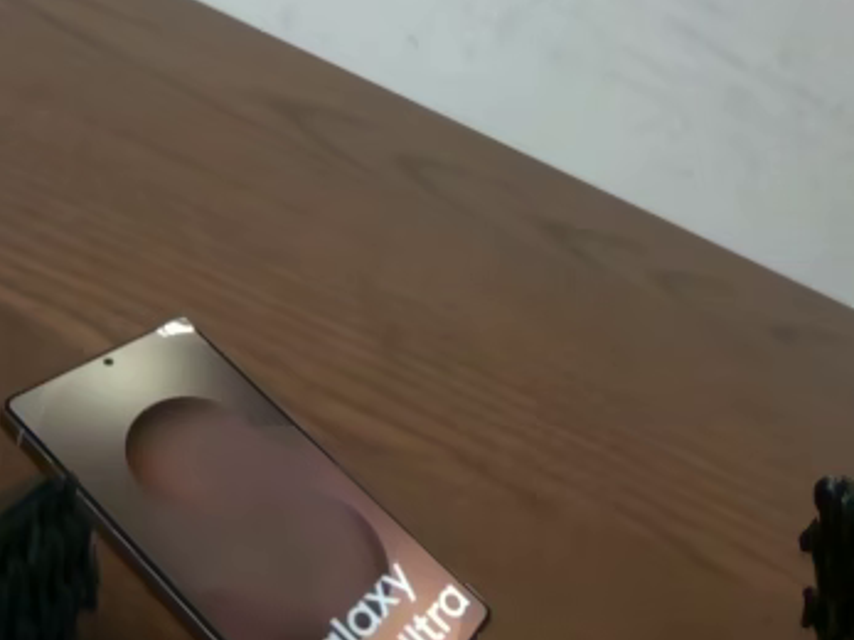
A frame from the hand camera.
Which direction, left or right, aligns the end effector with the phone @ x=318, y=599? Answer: left
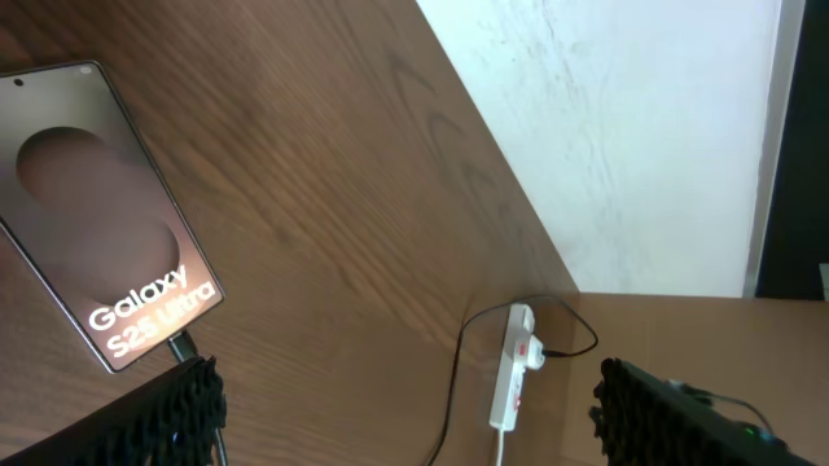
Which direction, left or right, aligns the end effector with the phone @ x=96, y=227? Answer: left
